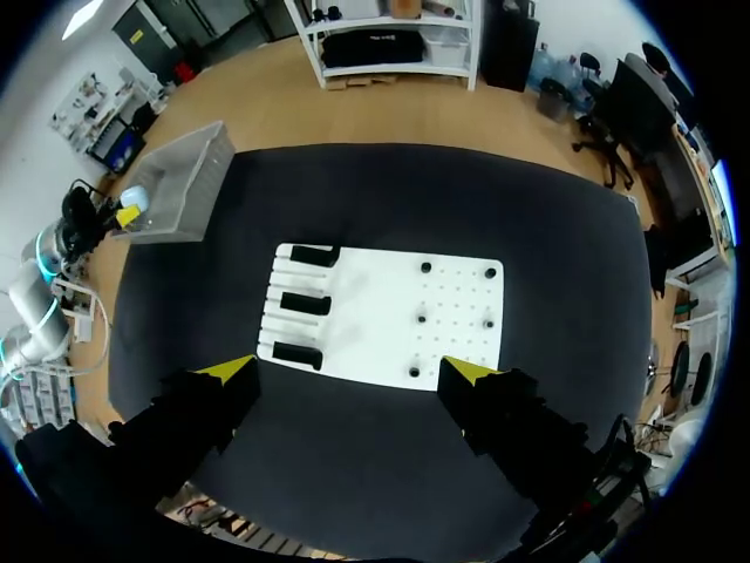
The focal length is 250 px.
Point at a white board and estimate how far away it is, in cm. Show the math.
Pixel: (386, 312)
Edges: (375, 384), (387, 249)
Size in pixels = sqrt((387 - 375)^2 + (384 - 249)^2) = 136 px
Physical size: about 16.1 cm
Distance = focal length * physical size / size in pixels = 250 * 16.1 / 136 = 29.6 cm
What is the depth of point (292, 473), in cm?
25.0
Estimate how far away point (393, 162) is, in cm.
34.4
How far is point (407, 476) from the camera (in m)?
0.23
